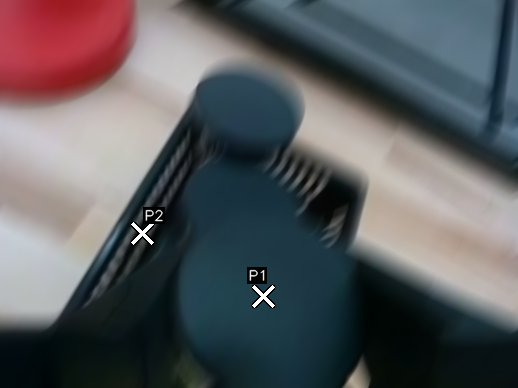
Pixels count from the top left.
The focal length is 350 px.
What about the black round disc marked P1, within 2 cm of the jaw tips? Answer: no
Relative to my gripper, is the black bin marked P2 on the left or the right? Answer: left
